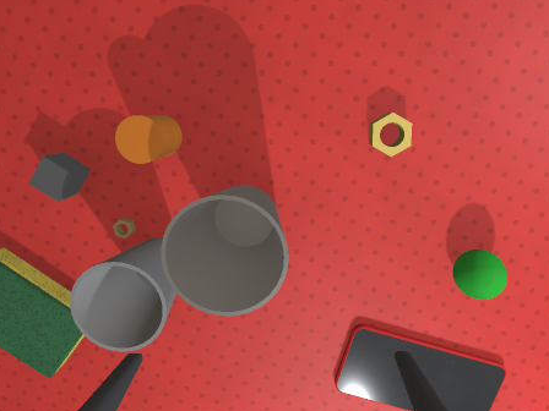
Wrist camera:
Operator: Gripper needs to go left or right to reach the phone? Format: JSON
Robot: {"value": "right"}
Operator: Gripper needs to go left or right to reach the cup at pixel (226, 252)? Format: JSON
Robot: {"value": "left"}
Operator: Gripper needs to go left or right to reach the cube at pixel (59, 176)? Format: JSON
Robot: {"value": "left"}
Operator: Gripper needs to go left or right to reach the cylinder? Format: JSON
Robot: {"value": "left"}
